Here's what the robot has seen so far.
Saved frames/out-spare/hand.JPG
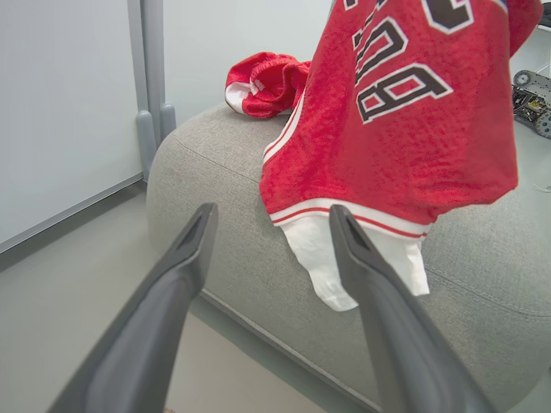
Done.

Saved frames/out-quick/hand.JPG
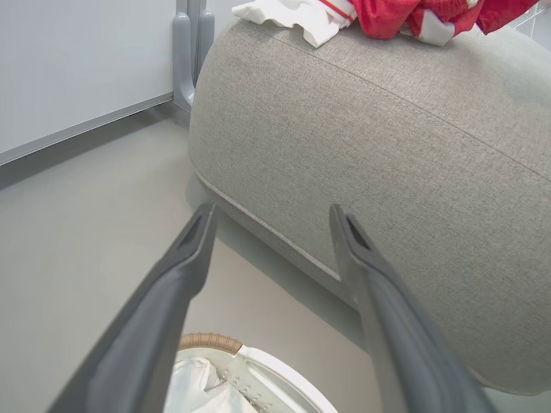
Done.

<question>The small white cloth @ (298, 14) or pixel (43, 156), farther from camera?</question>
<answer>Pixel (43, 156).</answer>
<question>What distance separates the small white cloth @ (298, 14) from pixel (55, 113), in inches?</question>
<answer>16.0 inches.</answer>
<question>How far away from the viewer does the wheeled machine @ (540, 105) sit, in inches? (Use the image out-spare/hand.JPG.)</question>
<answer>78.0 inches.</answer>
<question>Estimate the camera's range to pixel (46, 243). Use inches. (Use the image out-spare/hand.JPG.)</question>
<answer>22.1 inches.</answer>
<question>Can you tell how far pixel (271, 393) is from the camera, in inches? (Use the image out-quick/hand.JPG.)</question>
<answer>9.5 inches.</answer>
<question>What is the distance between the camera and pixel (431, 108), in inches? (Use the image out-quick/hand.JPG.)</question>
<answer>9.5 inches.</answer>
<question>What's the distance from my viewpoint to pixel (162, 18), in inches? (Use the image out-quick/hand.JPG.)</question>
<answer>18.9 inches.</answer>
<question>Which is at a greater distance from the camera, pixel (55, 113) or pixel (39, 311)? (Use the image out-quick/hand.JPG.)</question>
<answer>Pixel (55, 113).</answer>
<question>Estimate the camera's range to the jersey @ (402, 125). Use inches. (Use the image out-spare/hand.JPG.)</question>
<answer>7.7 inches.</answer>
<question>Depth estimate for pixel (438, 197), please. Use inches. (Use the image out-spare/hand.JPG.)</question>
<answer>7.8 inches.</answer>
